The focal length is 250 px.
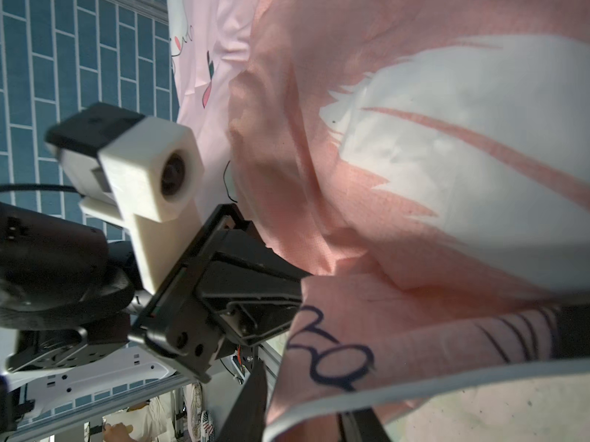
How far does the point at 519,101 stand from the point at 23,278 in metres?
0.234

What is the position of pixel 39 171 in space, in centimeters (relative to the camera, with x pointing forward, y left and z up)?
(57.8, 60.5, 10.8)

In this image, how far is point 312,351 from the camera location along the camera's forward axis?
87mm

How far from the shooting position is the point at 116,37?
0.634 metres

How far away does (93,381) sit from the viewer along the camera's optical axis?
1.230 ft

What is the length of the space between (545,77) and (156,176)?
12.9 centimetres

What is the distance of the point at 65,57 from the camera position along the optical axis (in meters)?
0.581

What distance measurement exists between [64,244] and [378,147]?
0.601 ft

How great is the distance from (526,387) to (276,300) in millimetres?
188

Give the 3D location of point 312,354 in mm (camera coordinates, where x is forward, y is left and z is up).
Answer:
(86, -6, -43)

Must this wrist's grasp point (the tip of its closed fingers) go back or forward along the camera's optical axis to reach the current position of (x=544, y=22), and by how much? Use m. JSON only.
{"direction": "back", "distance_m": 0.020}

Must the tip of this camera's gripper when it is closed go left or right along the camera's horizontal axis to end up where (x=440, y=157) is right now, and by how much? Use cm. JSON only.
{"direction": "right", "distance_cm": 5.3}

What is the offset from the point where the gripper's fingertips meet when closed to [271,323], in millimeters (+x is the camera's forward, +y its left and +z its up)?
(63, 14, -9)

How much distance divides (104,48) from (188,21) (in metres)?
0.401

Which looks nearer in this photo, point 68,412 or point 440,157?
point 440,157

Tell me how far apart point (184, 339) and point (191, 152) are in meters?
0.093

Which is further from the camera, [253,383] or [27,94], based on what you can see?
[27,94]

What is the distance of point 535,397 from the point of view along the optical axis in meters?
0.169

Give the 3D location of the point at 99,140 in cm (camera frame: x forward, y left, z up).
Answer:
(9.7, 7.7, 3.0)

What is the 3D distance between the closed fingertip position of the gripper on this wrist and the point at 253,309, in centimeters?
6.5

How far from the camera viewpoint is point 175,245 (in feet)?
0.463

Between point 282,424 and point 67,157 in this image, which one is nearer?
point 282,424

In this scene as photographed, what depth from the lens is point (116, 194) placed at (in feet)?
0.341

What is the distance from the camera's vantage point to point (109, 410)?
2.178 ft

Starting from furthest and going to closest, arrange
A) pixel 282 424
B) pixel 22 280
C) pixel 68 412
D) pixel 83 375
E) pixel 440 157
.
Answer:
pixel 68 412, pixel 83 375, pixel 22 280, pixel 440 157, pixel 282 424

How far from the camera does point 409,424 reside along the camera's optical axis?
24.2 centimetres

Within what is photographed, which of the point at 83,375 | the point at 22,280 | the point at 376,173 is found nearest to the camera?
the point at 376,173
